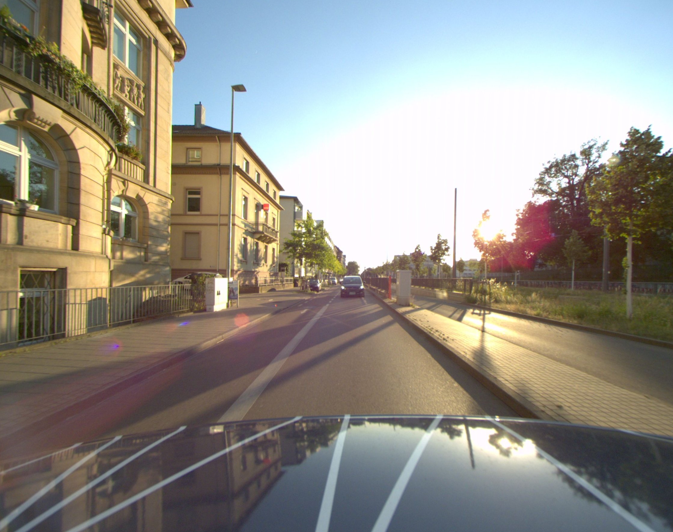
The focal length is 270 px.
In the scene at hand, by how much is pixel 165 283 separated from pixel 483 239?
1944 cm

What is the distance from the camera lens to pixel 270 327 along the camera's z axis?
30.1ft

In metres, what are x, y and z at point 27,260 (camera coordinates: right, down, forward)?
(-6.71, -0.10, 6.27)

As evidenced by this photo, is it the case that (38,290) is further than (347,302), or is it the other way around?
(347,302)

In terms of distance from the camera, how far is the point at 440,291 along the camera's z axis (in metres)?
22.6

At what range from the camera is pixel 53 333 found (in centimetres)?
684

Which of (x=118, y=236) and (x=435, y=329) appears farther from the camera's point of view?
(x=118, y=236)

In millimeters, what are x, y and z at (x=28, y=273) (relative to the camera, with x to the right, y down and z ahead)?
(-6699, 184, 6261)

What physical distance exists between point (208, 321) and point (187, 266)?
589 inches

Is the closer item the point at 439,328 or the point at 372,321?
the point at 439,328

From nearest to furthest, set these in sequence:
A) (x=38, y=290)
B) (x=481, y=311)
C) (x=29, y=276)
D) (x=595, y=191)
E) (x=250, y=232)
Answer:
(x=29, y=276)
(x=38, y=290)
(x=595, y=191)
(x=481, y=311)
(x=250, y=232)

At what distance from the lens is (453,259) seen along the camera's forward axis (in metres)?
25.2

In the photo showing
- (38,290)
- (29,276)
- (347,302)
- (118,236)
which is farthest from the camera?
(347,302)

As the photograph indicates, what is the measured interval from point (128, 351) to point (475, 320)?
11.2 m

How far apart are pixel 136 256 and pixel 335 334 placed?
1032cm

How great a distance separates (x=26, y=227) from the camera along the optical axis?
20.7 ft

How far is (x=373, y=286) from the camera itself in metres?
30.6

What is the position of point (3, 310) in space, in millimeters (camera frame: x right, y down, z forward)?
(-5729, 786, 4941)

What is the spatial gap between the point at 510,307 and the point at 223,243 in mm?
20345

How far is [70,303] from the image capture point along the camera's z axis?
716cm

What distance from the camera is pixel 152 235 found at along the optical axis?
13.5 metres

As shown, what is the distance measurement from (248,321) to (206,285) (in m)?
4.43

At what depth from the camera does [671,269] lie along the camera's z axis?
31.7 meters
